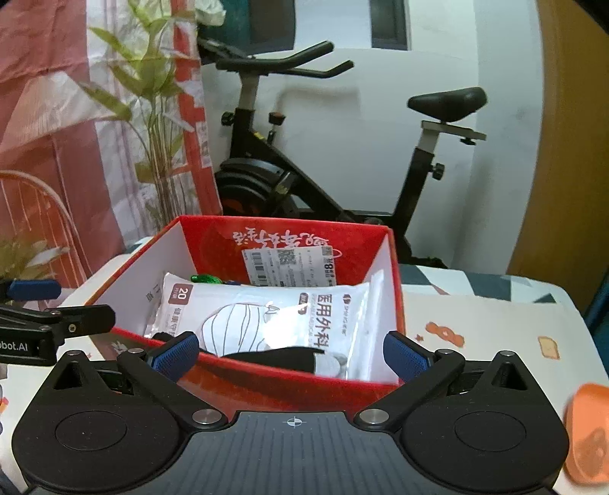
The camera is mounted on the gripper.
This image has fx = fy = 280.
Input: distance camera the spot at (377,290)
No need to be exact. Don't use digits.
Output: twenty-nine centimetres
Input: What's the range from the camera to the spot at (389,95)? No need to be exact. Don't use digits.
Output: eighty-nine centimetres
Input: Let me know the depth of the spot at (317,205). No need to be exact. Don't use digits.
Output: ninety-four centimetres
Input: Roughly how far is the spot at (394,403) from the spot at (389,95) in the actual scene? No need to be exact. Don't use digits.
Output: one hundred twelve centimetres
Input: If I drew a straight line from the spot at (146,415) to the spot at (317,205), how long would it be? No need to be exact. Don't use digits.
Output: ninety-three centimetres
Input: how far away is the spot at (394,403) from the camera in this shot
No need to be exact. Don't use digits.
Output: six centimetres
